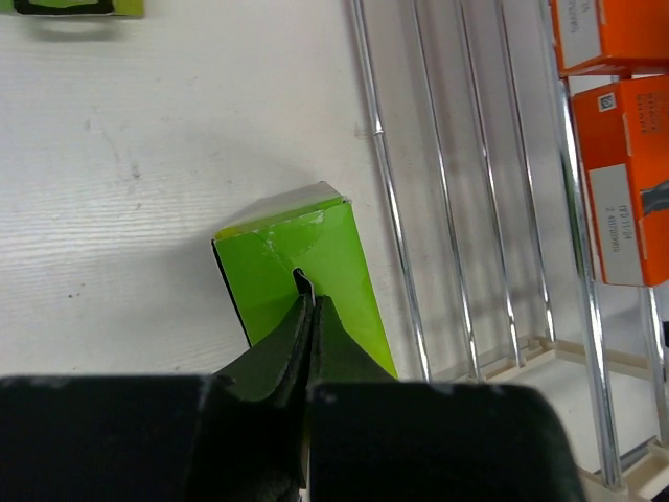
From the look of it, the black-and-lime-green razor box seen at (x=303, y=272) is fourteen centimetres from the camera.
Along the camera's viewing axis, the point at (x=153, y=114) is thirty centimetres out.
The point at (x=393, y=349) is at a depth of thirty-nine centimetres.
Looking through the camera, the point at (x=627, y=126) is about nineteen centimetres away.
The additional distance from the camera to the point at (x=44, y=38), beyond the point at (x=621, y=101), is nine centimetres.
Taking depth into account, the point at (x=621, y=101) and the black-and-lime-green razor box seen at (x=303, y=272) are seventeen centimetres apart.
The point at (x=633, y=213) is at a depth of nineteen centimetres.
